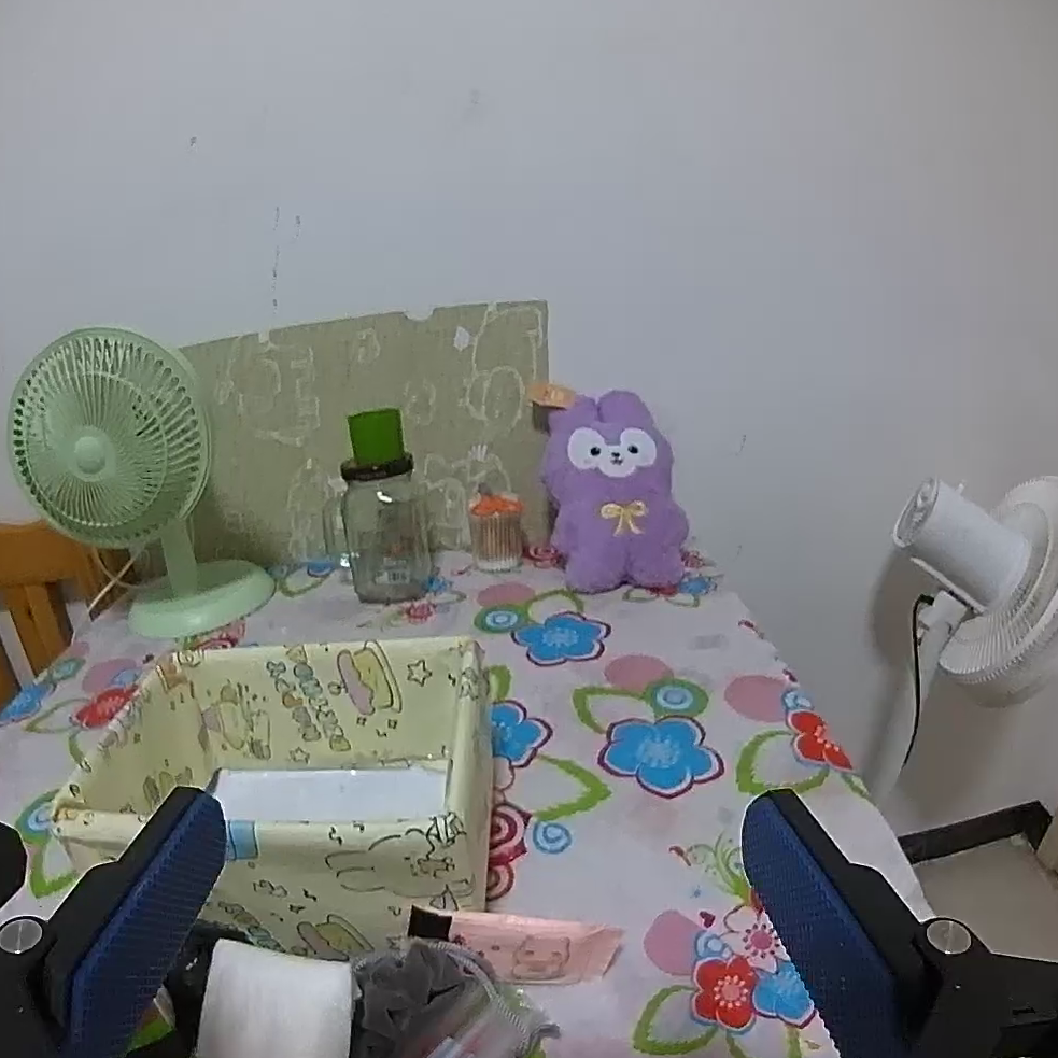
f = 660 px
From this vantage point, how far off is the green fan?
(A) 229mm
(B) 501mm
(B)
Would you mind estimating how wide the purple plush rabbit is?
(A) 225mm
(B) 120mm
(B)
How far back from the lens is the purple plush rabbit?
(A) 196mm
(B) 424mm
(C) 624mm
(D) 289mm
(C)
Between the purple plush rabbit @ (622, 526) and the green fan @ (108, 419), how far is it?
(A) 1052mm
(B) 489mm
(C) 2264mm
(B)
